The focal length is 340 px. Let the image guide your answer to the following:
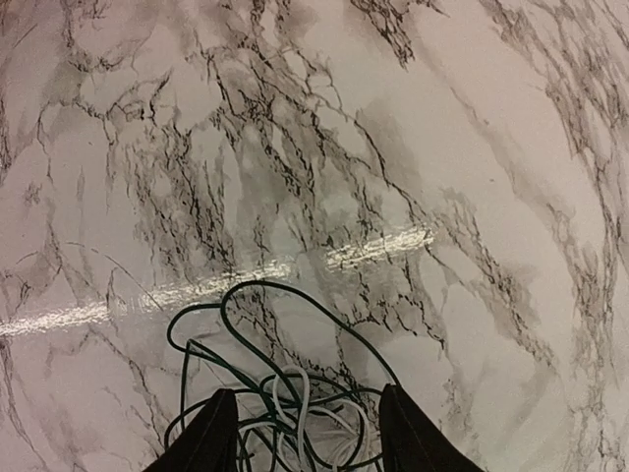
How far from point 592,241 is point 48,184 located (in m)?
0.34

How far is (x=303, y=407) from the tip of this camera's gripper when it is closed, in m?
0.07

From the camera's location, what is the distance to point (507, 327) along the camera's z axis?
155 millimetres

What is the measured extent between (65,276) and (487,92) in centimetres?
26.6

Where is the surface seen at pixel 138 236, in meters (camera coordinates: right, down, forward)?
(-0.087, 0.001, 0.160)

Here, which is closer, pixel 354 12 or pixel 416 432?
pixel 416 432

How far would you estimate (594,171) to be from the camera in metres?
0.16

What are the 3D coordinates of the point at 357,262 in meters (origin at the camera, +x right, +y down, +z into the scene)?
(0.024, 0.013, 0.159)

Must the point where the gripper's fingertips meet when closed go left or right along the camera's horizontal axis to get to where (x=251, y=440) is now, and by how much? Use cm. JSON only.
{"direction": "left", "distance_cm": 3.0}

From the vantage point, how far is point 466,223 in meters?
0.16

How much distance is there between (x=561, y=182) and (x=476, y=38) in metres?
0.10

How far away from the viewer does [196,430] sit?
69 mm

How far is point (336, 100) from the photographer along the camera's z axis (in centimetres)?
16.7

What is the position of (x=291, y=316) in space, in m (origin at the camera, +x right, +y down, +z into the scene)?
(-0.007, 0.039, 0.157)

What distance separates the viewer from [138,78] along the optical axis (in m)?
0.17

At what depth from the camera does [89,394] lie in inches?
5.98

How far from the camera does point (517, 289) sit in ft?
0.52

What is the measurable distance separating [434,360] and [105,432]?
18.8 cm

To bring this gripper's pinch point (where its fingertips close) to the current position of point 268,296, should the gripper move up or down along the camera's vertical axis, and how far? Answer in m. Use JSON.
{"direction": "up", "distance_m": 0.022}

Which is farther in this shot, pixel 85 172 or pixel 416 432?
pixel 85 172

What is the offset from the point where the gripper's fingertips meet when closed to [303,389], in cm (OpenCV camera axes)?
(-0.3, 2.4, 5.9)

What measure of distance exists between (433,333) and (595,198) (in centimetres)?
14.2

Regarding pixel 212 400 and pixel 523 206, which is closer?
pixel 212 400

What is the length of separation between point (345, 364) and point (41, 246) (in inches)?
7.29

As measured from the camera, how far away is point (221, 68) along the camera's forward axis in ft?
0.55
